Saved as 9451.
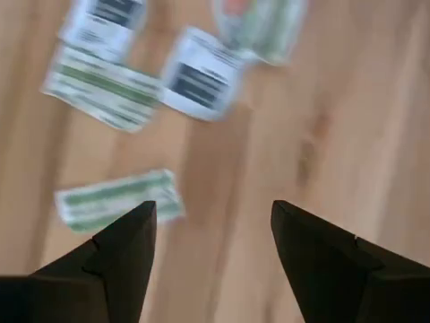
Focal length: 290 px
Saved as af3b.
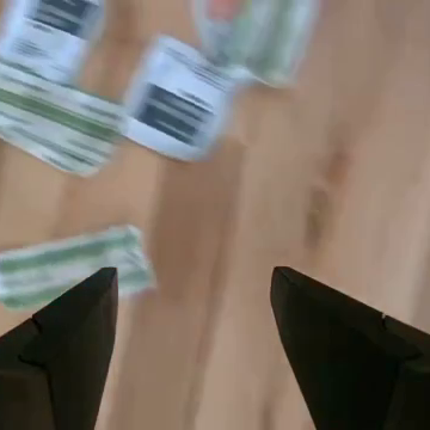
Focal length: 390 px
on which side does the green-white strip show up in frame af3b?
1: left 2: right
1
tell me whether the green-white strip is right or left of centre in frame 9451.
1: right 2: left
2
